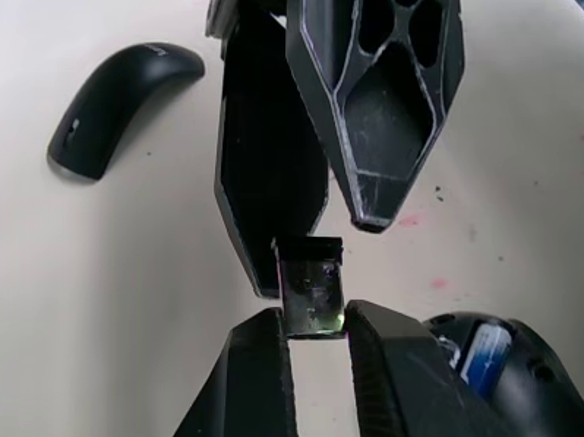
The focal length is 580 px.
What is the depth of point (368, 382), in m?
0.084
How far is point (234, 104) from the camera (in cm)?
14.6
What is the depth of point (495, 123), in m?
0.274
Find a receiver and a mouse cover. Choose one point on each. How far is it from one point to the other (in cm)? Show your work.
Receiver: pixel (309, 290), depth ≈ 9.9 cm
Mouse cover: pixel (123, 104), depth ≈ 34.1 cm
Gap in the image plane ≈ 13.7 cm
Depth gap = 34.1 − 9.9 = 24.2 cm
Distance = √(gap in the image plane² + depth gap²) = √(13.7² + 24.2²) = 27.8 cm
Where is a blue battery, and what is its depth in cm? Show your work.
Position in the image: (486, 352)
Opposite edges: (468, 349), (504, 363)
Size in pixels = √((504 − 468)² + (363 − 349)²) = 39 px
Real size ≈ 1.3 cm
Distance = focal length × real size ÷ size in pixels = 580 × 1.3 ÷ 39 = 19.3 cm
